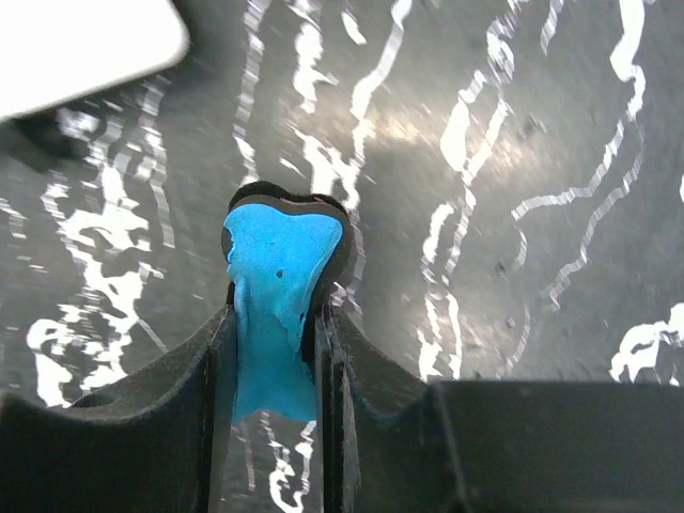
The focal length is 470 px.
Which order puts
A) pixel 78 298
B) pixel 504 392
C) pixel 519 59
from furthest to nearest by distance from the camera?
1. pixel 78 298
2. pixel 519 59
3. pixel 504 392

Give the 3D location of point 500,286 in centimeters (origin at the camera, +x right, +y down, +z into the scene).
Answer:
(7.1, 1.4, 21.4)

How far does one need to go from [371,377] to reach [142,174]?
172mm

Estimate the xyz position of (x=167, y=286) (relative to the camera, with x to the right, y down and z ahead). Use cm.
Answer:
(-8.6, 1.5, 22.2)

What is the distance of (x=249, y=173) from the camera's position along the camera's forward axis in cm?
21.0

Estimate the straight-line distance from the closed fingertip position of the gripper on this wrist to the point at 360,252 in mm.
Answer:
75

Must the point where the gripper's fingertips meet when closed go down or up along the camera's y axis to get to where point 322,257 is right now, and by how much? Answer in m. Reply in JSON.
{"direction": "up", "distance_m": 0.019}

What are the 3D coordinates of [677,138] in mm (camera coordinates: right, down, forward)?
(135, -48, 199)

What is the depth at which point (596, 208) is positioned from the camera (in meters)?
0.206

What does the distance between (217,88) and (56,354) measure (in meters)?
0.162

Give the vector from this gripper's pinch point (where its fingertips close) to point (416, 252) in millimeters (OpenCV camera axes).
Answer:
(54, -20, 65)

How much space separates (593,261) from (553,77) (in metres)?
0.080

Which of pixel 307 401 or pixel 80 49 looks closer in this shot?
pixel 307 401

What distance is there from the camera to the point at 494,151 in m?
0.203

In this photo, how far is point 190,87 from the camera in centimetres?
20.3

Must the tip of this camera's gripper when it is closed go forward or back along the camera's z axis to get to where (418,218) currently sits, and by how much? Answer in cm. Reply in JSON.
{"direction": "forward", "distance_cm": 6.2}

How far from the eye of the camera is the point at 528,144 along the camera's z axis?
7.96 inches

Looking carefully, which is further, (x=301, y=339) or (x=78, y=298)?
(x=78, y=298)

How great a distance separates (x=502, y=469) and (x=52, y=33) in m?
0.250

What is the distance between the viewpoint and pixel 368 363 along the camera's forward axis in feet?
0.309

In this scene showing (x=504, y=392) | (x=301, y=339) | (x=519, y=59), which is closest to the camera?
(x=504, y=392)

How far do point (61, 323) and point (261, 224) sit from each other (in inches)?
6.71

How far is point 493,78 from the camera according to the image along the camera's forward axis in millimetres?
198

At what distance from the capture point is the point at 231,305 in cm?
13.8

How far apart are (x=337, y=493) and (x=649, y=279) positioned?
183 millimetres

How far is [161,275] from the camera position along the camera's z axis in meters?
0.221

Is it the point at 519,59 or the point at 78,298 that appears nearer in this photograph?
the point at 519,59
